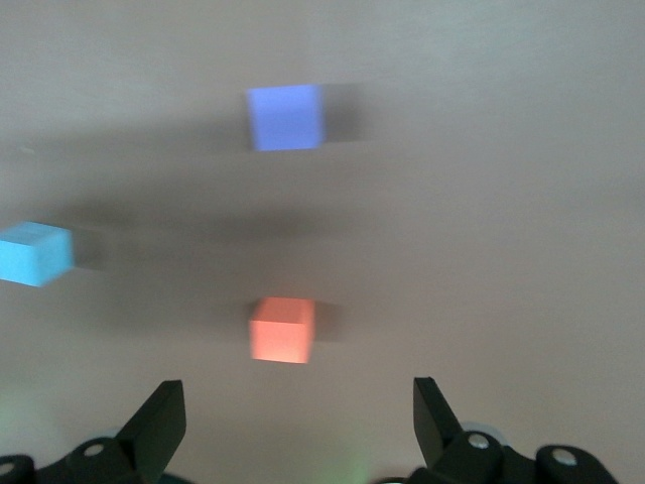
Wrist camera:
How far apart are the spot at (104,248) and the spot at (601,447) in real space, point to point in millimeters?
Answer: approximately 760 millimeters
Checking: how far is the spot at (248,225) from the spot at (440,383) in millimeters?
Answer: approximately 348 millimeters
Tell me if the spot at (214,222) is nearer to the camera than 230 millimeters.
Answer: no
